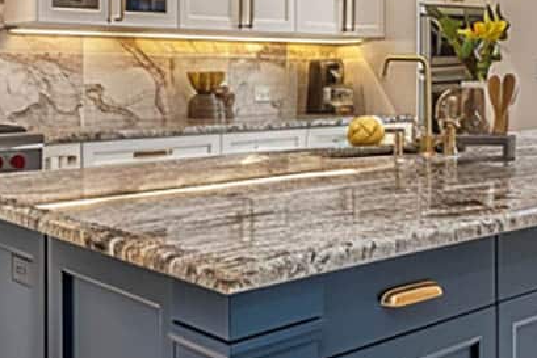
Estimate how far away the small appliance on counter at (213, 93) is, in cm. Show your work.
Opposite edges: (210, 70), (210, 123)
Physical span: about 29.8 cm
Span in the image = 123 - 70 = 53 px
Focal length: about 860 px
Distance = focal length * physical span / span in the image = 860 * 29.8 / 53 = 483.5 cm
